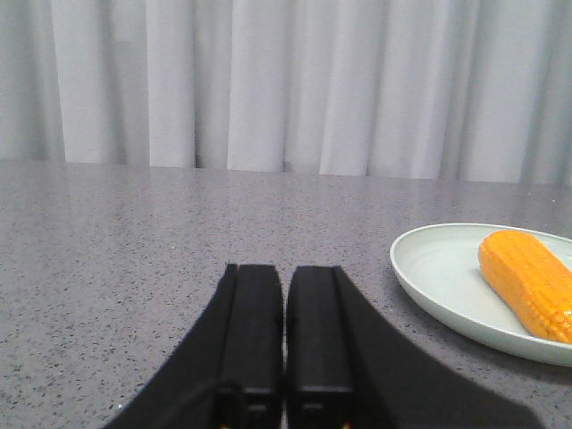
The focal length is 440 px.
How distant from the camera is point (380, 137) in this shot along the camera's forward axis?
708mm

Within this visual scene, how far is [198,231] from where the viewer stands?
46.4cm

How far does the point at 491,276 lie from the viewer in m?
0.345

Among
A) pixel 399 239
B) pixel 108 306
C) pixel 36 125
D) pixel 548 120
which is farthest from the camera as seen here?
pixel 36 125

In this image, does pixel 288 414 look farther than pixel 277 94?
No

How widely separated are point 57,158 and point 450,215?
2.105 feet

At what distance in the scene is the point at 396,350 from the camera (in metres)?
0.075

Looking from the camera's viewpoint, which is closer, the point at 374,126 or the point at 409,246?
the point at 409,246

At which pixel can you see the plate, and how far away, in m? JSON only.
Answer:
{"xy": [430, 277], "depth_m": 0.365}

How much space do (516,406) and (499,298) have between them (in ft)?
1.020

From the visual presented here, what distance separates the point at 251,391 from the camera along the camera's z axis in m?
0.071

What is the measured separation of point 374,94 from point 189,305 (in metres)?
0.484

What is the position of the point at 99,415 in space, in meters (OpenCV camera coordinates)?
(-0.093, 0.110, 0.220)

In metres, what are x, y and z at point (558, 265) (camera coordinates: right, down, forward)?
(0.191, 0.050, 0.311)

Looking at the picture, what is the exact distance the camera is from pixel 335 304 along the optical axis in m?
0.098

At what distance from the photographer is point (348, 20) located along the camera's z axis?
0.642 m

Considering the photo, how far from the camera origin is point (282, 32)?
26.12 inches

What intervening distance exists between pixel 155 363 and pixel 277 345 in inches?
8.00
